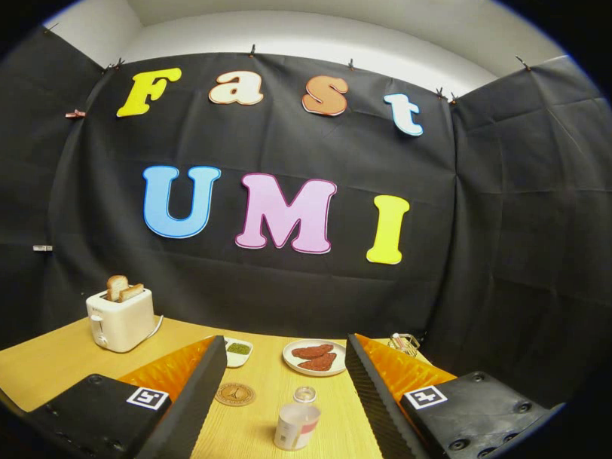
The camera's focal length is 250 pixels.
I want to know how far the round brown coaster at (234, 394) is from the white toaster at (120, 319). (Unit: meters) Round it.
0.36

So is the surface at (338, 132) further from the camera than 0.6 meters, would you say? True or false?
True

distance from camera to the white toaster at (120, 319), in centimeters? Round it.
45

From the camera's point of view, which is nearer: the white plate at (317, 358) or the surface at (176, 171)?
white plate at (317, 358)

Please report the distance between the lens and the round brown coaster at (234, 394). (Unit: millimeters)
392

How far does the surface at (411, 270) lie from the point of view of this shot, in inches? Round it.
37

